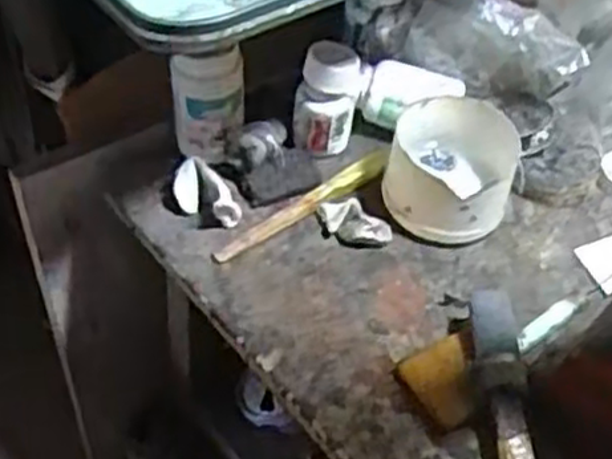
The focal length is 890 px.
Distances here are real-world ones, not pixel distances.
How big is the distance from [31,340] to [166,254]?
458 mm

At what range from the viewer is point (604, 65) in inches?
26.94

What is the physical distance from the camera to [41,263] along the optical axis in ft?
2.24

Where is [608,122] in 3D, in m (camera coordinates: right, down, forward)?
(0.244, -0.086, 0.707)

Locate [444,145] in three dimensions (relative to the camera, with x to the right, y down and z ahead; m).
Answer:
(0.101, -0.062, 0.648)

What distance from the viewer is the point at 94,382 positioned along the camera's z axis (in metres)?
0.78

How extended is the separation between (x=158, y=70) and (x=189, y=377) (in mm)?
307

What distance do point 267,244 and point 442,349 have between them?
140 mm

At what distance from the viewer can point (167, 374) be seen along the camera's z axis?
0.81 m

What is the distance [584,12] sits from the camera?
26.29 inches

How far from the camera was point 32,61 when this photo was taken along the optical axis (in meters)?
0.62

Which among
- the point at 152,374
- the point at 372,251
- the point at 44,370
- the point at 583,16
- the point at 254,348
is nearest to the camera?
the point at 254,348

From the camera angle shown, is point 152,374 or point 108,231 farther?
point 152,374

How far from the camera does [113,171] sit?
66.0cm

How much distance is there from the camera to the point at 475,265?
2.008ft

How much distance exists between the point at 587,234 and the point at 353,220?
17.7 cm

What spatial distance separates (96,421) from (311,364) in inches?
13.37

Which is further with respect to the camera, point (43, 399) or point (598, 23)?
point (43, 399)

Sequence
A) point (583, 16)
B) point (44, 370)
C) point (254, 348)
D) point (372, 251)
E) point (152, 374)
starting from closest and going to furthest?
point (254, 348) < point (372, 251) < point (583, 16) < point (152, 374) < point (44, 370)

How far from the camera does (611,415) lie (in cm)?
48.2

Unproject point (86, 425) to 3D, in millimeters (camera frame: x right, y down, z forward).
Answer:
(-199, 178, 818)

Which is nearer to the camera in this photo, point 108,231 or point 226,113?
point 226,113

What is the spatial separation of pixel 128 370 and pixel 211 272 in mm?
254
